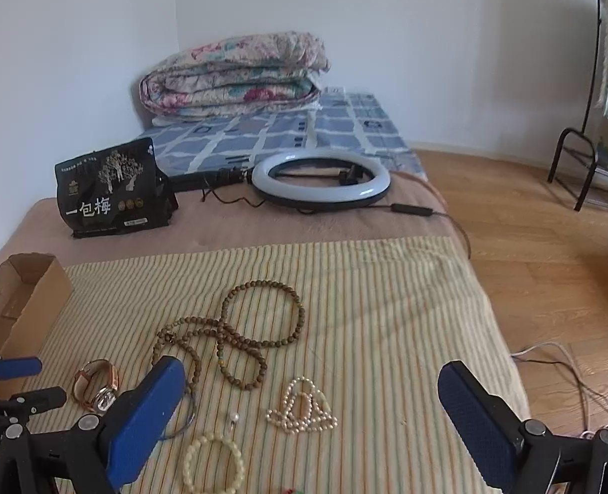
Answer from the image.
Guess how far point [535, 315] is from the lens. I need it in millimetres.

674 millimetres

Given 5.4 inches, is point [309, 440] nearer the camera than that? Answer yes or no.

no

